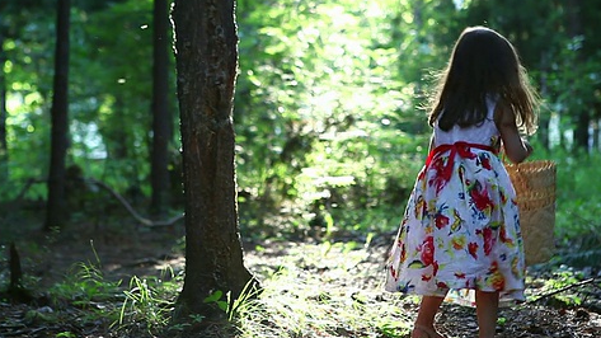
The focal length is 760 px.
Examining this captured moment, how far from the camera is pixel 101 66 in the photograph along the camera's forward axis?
66.6 ft

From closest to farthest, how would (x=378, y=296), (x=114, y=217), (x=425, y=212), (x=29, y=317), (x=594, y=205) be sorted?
1. (x=425, y=212)
2. (x=29, y=317)
3. (x=378, y=296)
4. (x=594, y=205)
5. (x=114, y=217)

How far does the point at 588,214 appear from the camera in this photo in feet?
34.7

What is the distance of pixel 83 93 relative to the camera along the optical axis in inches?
1008

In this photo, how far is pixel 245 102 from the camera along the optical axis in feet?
46.8

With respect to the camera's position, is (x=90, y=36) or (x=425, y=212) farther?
(x=90, y=36)

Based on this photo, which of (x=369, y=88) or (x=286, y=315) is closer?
(x=286, y=315)

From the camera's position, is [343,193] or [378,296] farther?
[343,193]

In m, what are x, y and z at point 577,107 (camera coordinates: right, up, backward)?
(6.91, 1.53, -19.22)

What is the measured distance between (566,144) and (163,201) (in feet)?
36.4

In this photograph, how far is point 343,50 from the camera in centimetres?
1355

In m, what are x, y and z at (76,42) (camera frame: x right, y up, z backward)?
(-6.83, 3.86, -23.31)

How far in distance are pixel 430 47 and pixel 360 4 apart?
13.5 metres

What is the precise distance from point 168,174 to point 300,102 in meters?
3.18

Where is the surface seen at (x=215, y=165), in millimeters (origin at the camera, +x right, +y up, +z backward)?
(-582, 22, -5208)

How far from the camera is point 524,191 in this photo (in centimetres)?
463

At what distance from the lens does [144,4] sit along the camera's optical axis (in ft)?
55.6

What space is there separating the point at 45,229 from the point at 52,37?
1506cm

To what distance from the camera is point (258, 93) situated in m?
13.1

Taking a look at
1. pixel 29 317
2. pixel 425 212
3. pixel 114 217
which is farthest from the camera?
pixel 114 217

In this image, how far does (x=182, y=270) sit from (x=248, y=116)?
707 cm

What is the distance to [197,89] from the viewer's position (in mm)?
5178

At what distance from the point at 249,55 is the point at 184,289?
941cm
